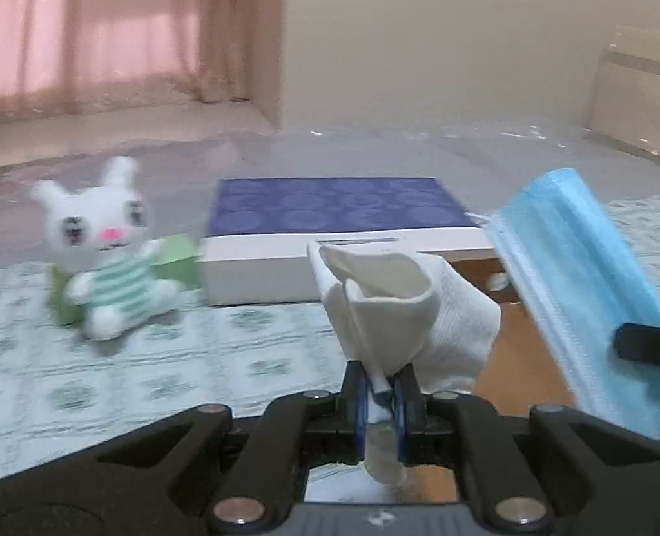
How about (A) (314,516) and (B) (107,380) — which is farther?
(B) (107,380)

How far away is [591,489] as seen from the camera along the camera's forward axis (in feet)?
0.193

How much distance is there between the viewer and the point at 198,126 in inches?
56.85

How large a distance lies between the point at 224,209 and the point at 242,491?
0.594 metres

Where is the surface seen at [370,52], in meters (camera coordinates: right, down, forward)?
(0.107, -0.627, 1.302)

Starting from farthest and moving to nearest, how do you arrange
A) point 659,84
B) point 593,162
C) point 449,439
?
point 659,84 → point 593,162 → point 449,439

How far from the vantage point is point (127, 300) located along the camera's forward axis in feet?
1.547

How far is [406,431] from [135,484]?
0.057 metres

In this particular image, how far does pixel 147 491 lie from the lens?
0.210 feet

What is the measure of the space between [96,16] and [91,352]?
1.751 metres

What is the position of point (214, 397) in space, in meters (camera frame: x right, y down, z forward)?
(-0.105, 0.116, 0.413)

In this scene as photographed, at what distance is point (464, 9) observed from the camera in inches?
51.71

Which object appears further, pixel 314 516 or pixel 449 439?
pixel 449 439

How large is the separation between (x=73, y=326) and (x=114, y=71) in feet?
5.376

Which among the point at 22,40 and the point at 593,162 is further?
the point at 22,40

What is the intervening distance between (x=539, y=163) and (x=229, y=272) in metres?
0.893

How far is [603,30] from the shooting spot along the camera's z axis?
57.87 inches

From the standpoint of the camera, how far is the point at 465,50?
1.376 meters

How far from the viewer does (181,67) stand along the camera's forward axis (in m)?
1.827

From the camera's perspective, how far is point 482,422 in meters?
0.087

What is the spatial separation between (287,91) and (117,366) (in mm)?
1044

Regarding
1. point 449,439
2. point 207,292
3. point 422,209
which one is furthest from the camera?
point 422,209

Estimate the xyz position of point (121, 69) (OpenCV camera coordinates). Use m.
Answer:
(-0.883, -0.807, 1.743)
